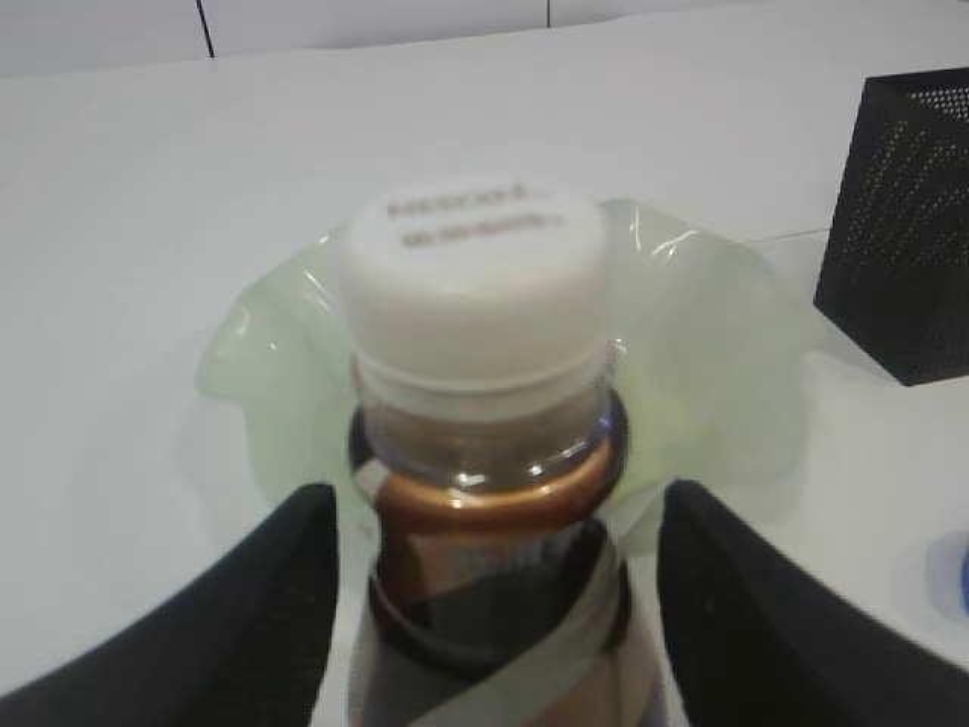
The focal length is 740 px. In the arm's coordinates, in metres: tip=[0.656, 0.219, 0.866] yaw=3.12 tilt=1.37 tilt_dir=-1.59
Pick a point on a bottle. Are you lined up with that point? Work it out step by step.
Bottle: at (503, 620)
Where the gripper would land if lowered vertically: (500, 535)
Offset right in the picture: about 0.000 m
Offset up in the picture: about -0.024 m
Picture right, in the arm's axes = (cos(yaw), sin(yaw)) = (cos(3.12), sin(3.12)) = (-1.000, 0.022)
Picture up, in the arm's axes = (-sin(yaw), cos(yaw)) = (-0.022, -1.000)
Move = offset right * picture right + offset up * picture up = 0.000 * (-1.000, 0.022) + (-0.024) * (-0.022, -1.000) = (0.001, 0.024) m
Target = tip + move = (0.656, 0.219) + (0.001, 0.024) = (0.657, 0.243) m
Length of the move = sqrt(0.001^2 + 0.024^2) = 0.024 m
Lined up (within 0.02 m)? 0.024 >= 0.02, so no
